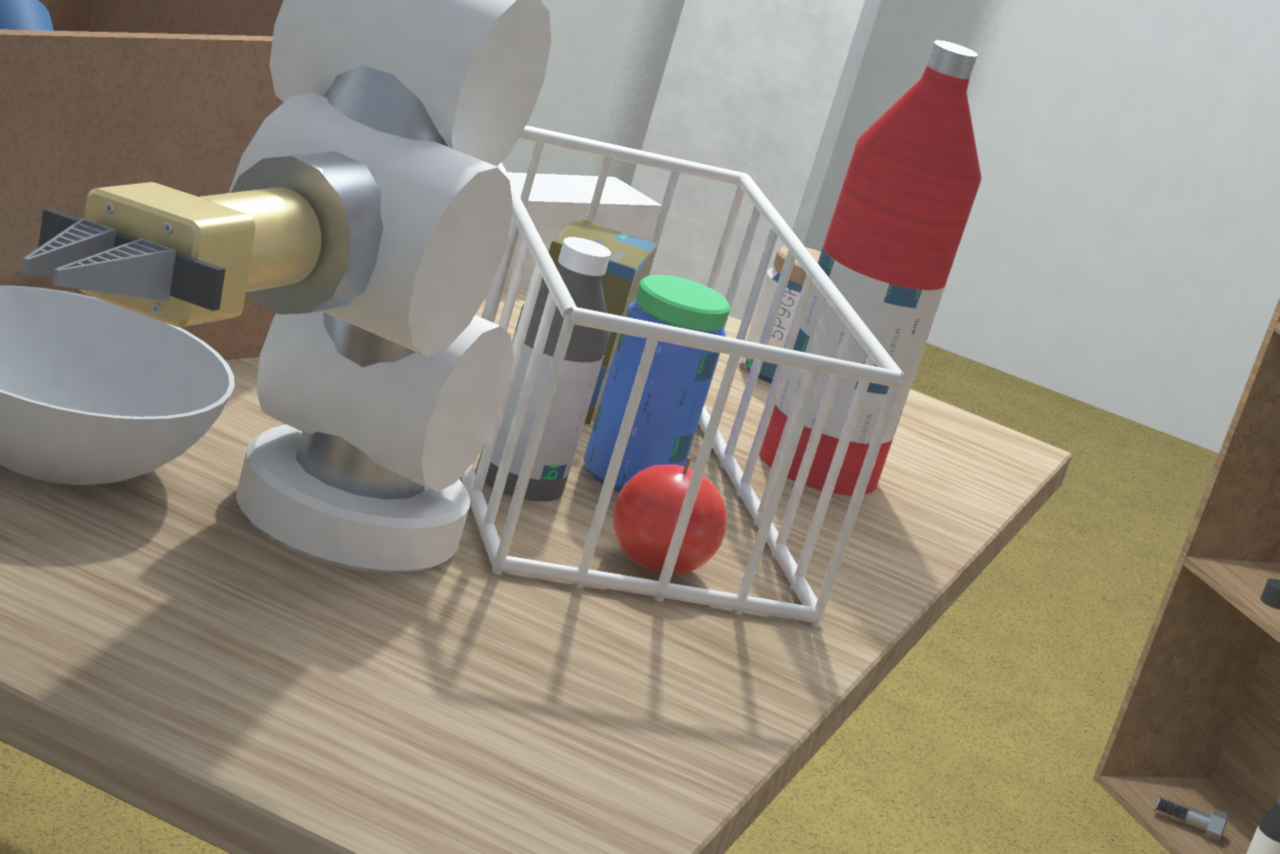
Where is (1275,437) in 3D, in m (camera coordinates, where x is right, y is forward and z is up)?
(0.696, 2.873, -0.011)

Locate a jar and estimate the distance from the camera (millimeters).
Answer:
(665, 384), 1668 millimeters

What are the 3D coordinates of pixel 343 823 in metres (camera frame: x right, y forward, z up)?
(-0.138, 1.222, -0.185)

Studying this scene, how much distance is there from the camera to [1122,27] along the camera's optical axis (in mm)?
4189

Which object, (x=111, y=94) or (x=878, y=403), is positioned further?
(x=878, y=403)

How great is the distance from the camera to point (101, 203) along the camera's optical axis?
46.54 inches

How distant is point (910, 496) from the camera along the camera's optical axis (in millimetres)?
1848

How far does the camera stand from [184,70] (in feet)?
5.196

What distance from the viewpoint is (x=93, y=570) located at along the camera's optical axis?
54.68 inches

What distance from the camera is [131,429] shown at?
1.424 meters

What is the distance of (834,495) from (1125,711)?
125.7cm

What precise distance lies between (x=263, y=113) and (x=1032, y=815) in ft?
5.000

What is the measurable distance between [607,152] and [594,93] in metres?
2.703

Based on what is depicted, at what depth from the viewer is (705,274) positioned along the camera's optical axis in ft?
11.108

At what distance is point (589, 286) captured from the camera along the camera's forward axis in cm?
161.2

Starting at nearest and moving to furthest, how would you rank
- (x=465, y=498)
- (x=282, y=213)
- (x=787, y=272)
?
1. (x=282, y=213)
2. (x=465, y=498)
3. (x=787, y=272)

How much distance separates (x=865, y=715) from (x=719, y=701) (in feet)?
5.108

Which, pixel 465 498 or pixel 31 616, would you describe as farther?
pixel 465 498
